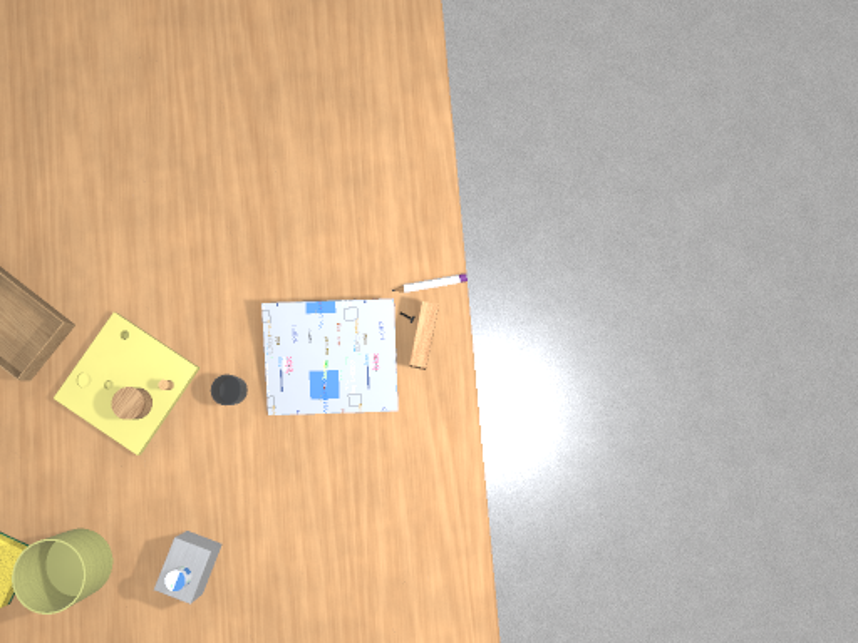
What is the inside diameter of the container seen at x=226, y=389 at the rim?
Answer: approximately 3.5 cm
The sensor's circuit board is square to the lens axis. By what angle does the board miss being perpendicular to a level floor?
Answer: approximately 84°
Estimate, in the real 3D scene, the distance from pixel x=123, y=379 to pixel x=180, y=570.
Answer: approximately 24.4 cm
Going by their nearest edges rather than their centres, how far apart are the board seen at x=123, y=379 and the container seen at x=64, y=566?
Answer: approximately 10.6 cm
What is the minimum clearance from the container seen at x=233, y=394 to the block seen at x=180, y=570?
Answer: approximately 15.9 cm
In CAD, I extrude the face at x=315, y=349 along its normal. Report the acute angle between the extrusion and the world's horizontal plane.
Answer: approximately 77°
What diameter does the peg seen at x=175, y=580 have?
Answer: approximately 2.3 cm
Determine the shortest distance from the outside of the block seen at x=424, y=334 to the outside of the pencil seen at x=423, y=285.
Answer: approximately 2.1 cm
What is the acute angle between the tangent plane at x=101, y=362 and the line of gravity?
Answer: approximately 90°
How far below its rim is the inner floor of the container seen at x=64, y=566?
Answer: approximately 7.3 cm
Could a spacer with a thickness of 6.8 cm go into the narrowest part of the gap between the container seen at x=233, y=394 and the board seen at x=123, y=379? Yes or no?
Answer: no
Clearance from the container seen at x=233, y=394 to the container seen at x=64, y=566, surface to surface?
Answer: approximately 21.7 cm
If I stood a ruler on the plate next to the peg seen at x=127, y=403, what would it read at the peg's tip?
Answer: approximately 2.9 cm
